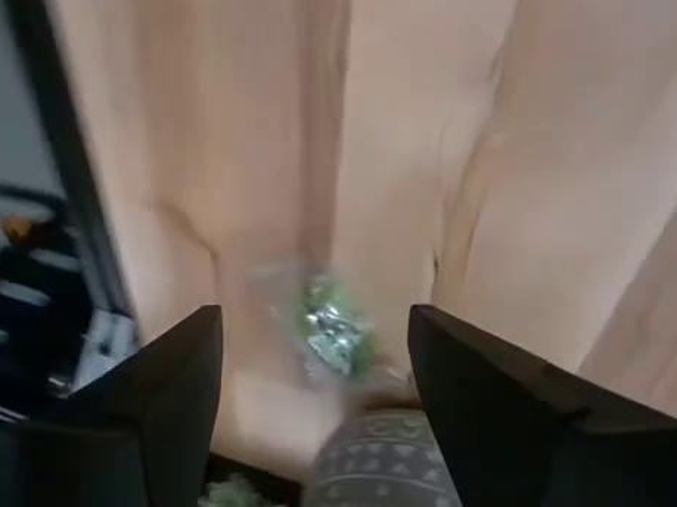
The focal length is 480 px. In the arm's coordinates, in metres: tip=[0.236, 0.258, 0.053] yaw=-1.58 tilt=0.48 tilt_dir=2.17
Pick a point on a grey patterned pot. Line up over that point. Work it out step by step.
Grey patterned pot: pixel (378, 463)
Where the gripper would land: (387, 195)
Gap right in the image ≈ 0.018 m
Gap up in the image ≈ -0.087 m
Image right, in the arm's axes = (cos(yaw), sin(yaw)) = (cos(-1.58), sin(-1.58)) = (-0.009, -1.000)
Image up, in the arm's axes = (-sin(yaw), cos(yaw)) = (1.000, -0.009)
Move = gap right × image right + gap up × image up = 0.018 × (-0.009, -1.000) + (-0.087) × (1.000, -0.009) = (-0.087, -0.017) m
New position = tip + move = (0.236, 0.258) + (-0.087, -0.017) = (0.149, 0.241) m
Length of the move = √((-0.087)² + (-0.017)²) = 0.089 m
Already lined up (within 0.02 m)? 0.089 ≥ 0.02, so no
